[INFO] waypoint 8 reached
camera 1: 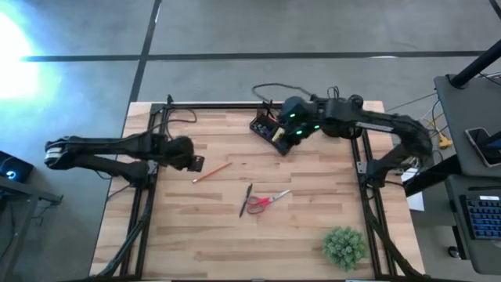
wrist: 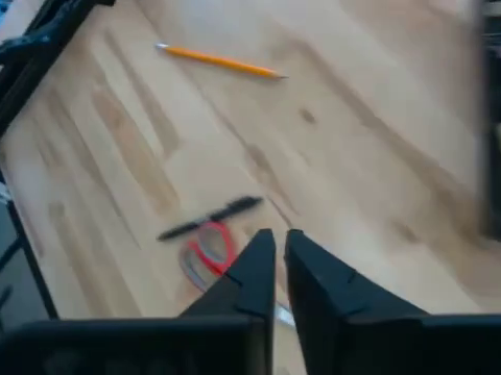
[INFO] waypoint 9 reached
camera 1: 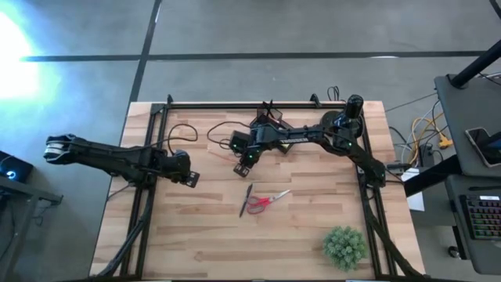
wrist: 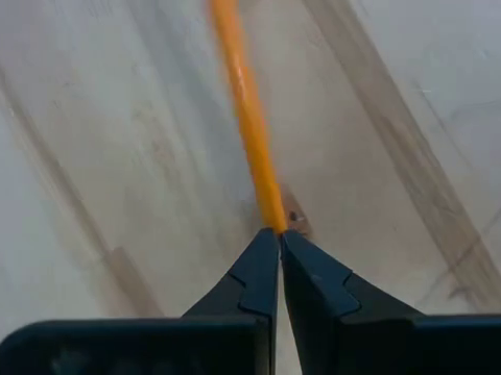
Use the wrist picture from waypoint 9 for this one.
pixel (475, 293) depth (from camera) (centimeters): 10.4
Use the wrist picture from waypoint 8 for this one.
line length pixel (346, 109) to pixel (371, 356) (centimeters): 30.0
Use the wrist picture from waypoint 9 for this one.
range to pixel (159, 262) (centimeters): 12.5
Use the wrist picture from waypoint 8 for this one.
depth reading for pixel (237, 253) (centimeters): 36.4
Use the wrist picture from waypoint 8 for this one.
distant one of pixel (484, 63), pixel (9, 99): pixel (9, 99)
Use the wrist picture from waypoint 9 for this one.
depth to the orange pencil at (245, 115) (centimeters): 10.9
